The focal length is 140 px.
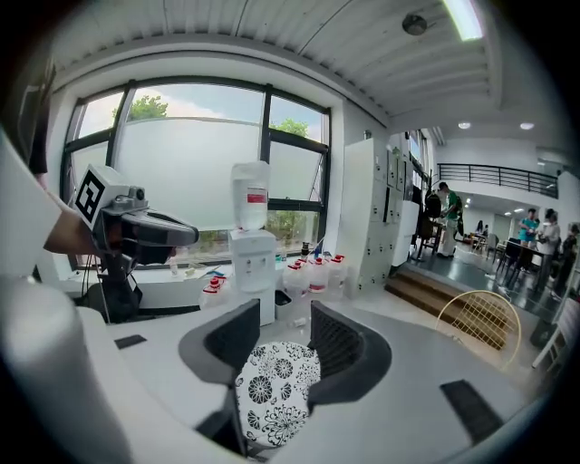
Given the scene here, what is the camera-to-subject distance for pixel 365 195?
1274 mm

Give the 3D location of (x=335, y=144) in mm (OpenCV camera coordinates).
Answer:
(634, -1169, 1554)

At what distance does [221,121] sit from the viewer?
1.133m

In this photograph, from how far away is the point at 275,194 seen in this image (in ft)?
5.170

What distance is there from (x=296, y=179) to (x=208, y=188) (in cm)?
103.5

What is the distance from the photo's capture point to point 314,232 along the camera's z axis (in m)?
2.014

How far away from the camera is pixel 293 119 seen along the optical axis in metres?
1.458

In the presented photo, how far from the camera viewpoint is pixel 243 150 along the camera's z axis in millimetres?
1312

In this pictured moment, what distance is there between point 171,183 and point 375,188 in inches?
81.37

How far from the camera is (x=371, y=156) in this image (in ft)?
3.781

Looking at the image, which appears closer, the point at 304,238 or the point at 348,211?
the point at 348,211

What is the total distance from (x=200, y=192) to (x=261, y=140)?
0.850 metres

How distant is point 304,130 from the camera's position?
1.566 metres

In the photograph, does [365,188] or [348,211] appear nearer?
[365,188]

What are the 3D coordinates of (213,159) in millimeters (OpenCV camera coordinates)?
(-761, -762, 1213)

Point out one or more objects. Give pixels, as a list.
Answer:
- cushion [272,389]

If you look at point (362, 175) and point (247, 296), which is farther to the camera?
point (362, 175)

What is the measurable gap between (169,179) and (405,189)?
2.917 m
